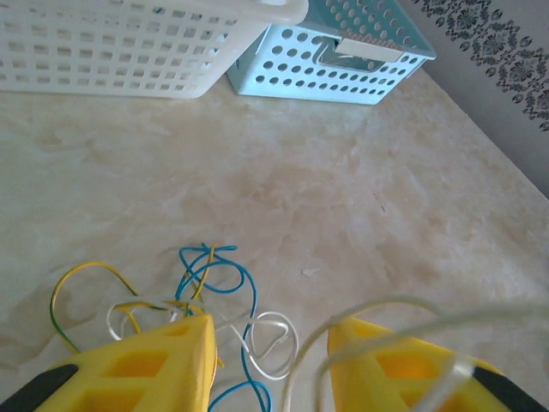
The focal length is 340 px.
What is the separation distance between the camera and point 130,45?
0.188 metres

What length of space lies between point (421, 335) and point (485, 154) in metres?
0.365

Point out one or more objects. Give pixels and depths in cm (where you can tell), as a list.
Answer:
- white basket (129,51): 19.2 cm
- cables (202,281)

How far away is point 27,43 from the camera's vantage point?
16.8 centimetres

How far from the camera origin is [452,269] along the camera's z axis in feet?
1.012

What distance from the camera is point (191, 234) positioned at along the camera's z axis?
0.697 feet

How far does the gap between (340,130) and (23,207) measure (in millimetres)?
273

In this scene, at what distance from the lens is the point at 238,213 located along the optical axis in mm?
237

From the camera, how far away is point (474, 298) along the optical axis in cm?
30.1

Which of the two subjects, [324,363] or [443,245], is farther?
[443,245]

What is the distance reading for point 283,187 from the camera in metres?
0.268

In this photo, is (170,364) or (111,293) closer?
(170,364)

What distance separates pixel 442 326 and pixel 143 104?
28.1 cm

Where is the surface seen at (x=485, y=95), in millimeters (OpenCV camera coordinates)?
(360, -188, 556)

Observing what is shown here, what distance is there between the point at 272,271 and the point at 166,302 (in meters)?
0.071

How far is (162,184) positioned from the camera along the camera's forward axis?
221 mm

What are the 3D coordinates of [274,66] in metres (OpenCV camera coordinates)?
(0.004, -0.117, 0.278)

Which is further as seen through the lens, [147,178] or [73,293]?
[147,178]
